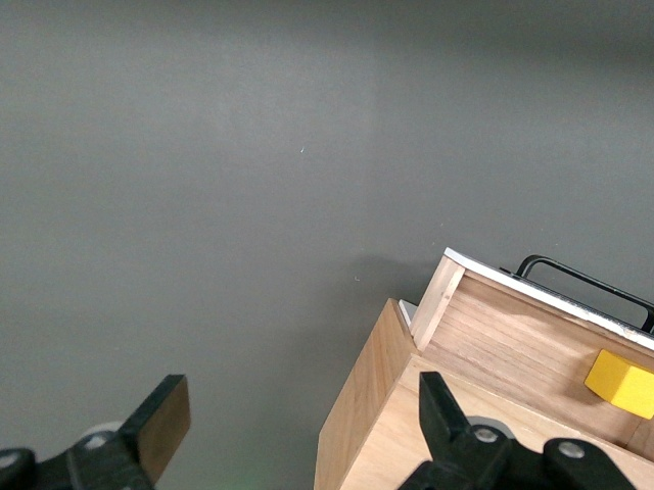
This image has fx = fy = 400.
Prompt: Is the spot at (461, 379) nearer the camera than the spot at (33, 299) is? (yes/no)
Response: yes

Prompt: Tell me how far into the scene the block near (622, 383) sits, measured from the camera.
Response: 42.9 centimetres or so.

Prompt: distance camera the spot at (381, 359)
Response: The depth is 49.0 centimetres.

